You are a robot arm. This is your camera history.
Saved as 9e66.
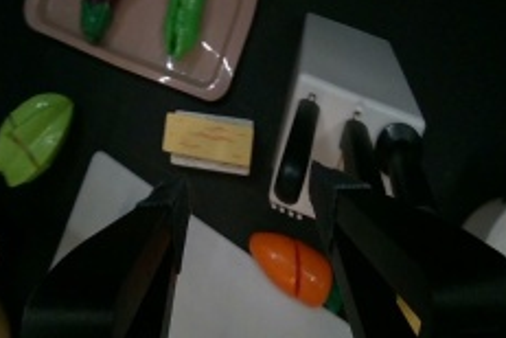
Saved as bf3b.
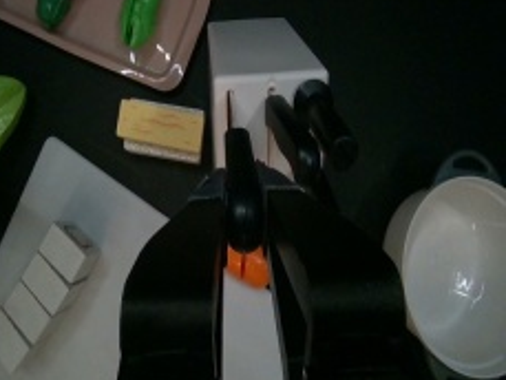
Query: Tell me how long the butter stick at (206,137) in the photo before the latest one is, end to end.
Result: Measured along its longest side, the butter stick at (206,137) in the photo before the latest one is about 7.9 centimetres.
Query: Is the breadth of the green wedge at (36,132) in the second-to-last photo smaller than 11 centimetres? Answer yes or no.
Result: yes
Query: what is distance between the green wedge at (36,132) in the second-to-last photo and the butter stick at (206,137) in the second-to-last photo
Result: From the green wedge at (36,132) in the second-to-last photo to the butter stick at (206,137) in the second-to-last photo it is 15.8 centimetres.
